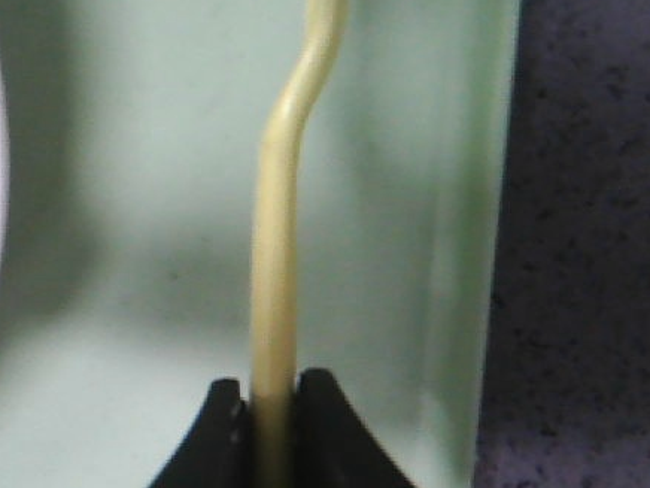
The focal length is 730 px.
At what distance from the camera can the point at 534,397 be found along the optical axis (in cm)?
15.6

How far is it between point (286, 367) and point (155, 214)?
0.180ft

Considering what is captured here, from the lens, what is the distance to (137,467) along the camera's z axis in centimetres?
15.6

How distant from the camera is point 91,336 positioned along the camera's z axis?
0.151 meters

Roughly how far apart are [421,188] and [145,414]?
0.074m

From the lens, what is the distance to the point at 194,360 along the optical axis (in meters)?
0.152

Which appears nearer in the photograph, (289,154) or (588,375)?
(289,154)

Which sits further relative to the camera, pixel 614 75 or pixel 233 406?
pixel 614 75

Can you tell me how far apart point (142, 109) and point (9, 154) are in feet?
0.095

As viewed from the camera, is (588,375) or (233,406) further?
(588,375)

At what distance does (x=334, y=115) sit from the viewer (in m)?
0.145

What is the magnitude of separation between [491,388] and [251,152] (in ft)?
0.227

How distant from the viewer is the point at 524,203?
0.493 feet

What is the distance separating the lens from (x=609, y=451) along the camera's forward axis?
0.521 feet

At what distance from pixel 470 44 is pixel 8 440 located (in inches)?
4.91

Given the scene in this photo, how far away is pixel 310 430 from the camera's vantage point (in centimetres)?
9.5

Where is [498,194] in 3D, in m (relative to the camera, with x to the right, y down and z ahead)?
(0.034, -0.010, 0.147)

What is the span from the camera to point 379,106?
0.475ft

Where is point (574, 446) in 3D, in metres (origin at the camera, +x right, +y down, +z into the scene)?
(0.051, 0.042, 0.159)

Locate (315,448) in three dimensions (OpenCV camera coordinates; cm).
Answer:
(-0.1, 2.5, 9.1)

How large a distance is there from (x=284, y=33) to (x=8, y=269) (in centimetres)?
7.4
